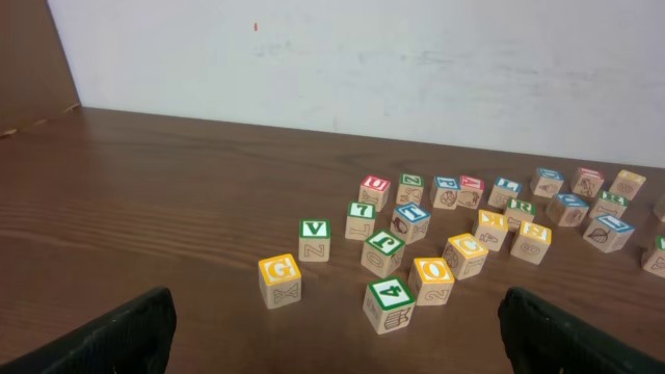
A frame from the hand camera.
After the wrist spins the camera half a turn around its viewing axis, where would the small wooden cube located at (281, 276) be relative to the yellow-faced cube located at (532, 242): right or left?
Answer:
right
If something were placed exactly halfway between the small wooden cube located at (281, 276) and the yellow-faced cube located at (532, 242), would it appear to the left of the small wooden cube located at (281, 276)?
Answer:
no
